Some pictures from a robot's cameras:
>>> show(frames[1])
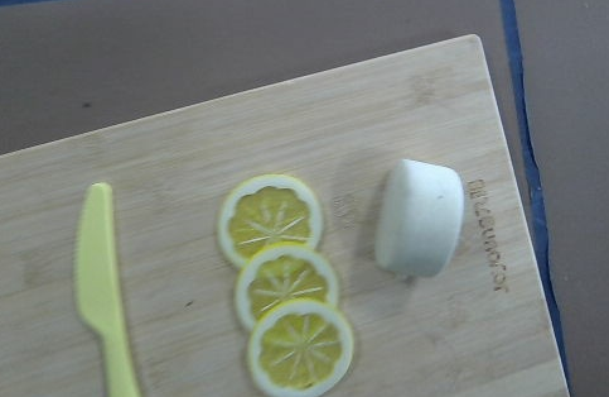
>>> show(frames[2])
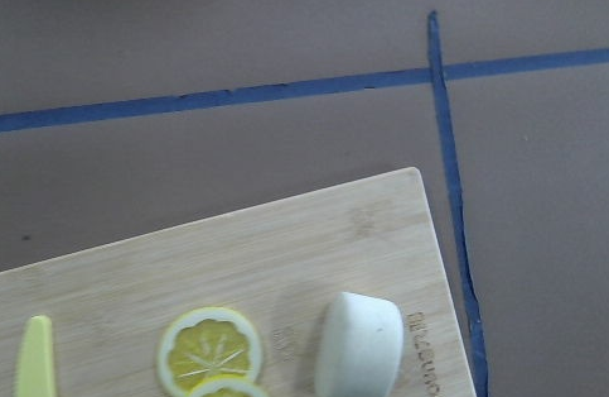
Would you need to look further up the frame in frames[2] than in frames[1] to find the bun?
no
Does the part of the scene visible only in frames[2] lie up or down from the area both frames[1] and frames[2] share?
up
